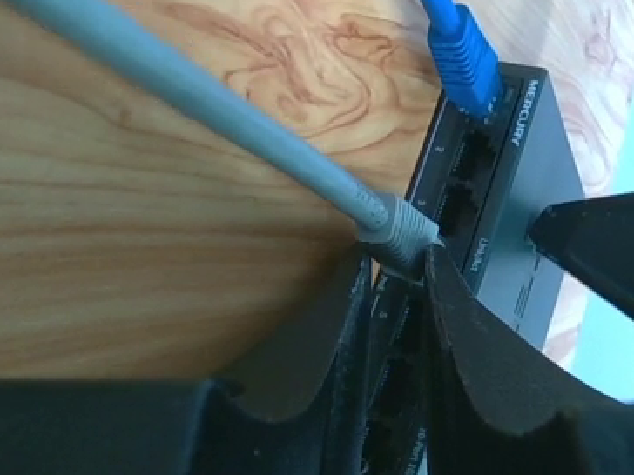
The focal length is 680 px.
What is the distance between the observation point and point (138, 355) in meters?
0.10

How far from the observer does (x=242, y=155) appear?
0.368 feet

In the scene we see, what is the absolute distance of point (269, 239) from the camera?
125 millimetres

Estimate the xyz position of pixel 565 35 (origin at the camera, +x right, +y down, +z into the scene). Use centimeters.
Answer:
(10.2, -8.3, 26.4)

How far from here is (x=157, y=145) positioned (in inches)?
3.79

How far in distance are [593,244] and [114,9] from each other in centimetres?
13.2

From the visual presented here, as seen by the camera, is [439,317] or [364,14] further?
[364,14]

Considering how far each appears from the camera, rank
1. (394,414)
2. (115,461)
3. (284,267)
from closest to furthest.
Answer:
(115,461), (284,267), (394,414)

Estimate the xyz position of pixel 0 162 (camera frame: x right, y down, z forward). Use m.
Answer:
(-0.034, -0.008, 0.078)

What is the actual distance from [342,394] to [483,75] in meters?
0.10

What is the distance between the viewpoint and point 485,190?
158mm

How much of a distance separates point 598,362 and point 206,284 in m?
0.49

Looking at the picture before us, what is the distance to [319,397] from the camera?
0.08 m

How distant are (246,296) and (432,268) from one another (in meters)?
0.04

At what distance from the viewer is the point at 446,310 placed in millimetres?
108

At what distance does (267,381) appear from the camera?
0.08 meters

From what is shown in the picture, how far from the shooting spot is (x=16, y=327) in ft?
0.28

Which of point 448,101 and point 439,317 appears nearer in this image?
point 439,317

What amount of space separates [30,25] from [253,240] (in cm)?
5.5

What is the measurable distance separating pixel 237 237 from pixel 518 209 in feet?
0.27

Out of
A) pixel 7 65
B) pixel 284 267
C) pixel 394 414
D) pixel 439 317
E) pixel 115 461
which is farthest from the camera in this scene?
pixel 394 414

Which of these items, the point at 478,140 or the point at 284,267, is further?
the point at 478,140

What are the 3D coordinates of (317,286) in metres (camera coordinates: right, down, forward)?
(0.000, 0.010, 0.143)
